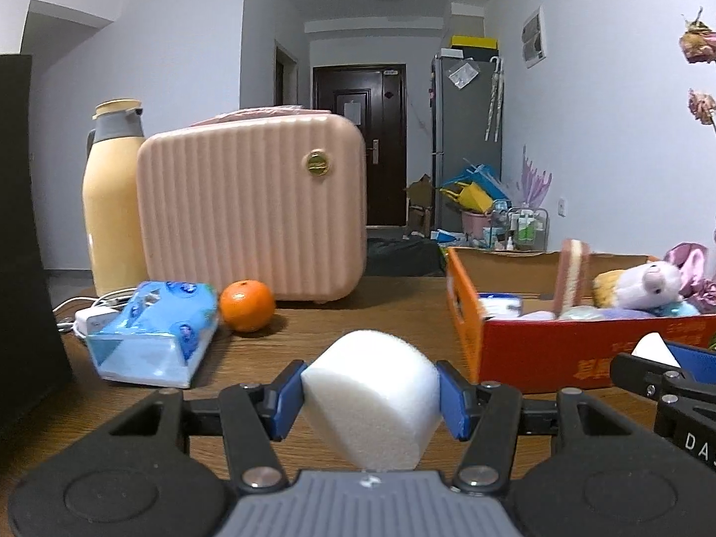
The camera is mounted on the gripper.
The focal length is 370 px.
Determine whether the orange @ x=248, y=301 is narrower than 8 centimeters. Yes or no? yes
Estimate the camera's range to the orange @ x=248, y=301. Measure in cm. 39.2
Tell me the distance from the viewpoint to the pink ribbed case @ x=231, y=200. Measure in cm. 42.8
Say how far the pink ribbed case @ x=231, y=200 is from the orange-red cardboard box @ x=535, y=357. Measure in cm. 37.7
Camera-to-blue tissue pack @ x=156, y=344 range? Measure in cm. 28.1
